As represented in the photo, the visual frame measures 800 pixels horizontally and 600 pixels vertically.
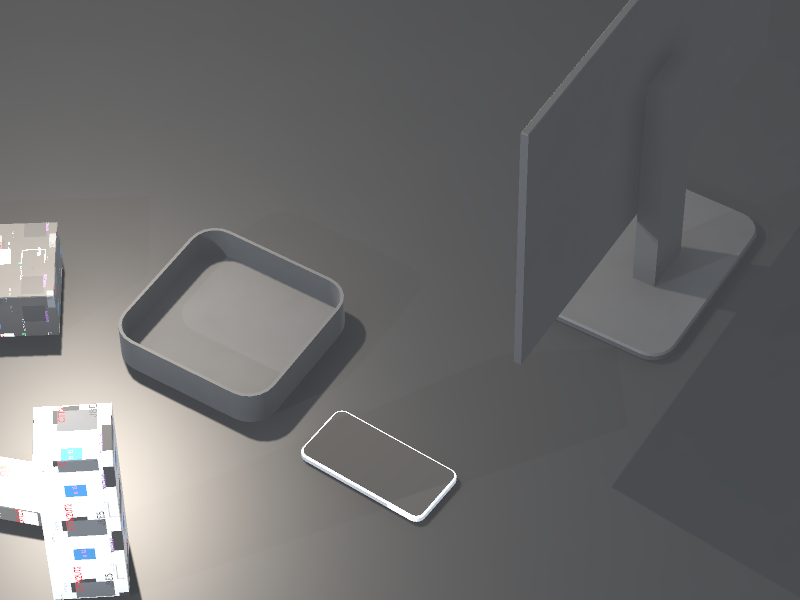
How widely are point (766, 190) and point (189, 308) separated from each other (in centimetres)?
61.3

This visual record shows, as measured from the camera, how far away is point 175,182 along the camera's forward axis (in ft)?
10.709

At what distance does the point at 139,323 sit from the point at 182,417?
4.96 inches

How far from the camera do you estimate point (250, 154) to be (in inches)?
129.52

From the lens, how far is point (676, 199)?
10.156 feet

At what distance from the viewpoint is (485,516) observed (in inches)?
117.14

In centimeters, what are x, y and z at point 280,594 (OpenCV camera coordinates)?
(-11.1, 27.4, 291.8)

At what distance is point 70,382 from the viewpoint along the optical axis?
308.8 centimetres

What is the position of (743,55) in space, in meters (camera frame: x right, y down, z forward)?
(0.350, -0.249, 3.190)

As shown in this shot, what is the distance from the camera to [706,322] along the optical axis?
313.2cm

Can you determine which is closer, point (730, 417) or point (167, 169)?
point (730, 417)

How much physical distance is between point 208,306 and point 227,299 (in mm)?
21

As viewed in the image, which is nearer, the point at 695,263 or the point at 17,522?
the point at 17,522

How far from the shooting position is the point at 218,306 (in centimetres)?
314.7

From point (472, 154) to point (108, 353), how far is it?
455 millimetres

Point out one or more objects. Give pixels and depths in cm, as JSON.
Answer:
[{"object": "phone", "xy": [379, 466], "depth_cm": 300.5}, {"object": "monitor", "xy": [627, 180], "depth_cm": 302.3}]

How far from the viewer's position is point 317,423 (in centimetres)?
305.1
